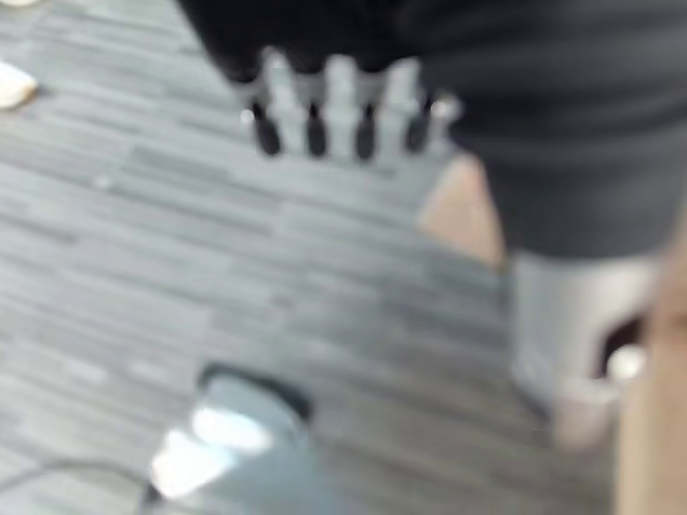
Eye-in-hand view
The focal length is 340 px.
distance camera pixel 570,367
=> About 13.8 cm
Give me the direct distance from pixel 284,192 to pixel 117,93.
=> About 47.5 cm
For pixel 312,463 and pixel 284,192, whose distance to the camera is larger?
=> Pixel 284,192
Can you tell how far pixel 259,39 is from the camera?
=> About 8.0 cm
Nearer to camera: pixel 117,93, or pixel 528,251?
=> Pixel 528,251
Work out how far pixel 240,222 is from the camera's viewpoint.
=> About 61.5 cm
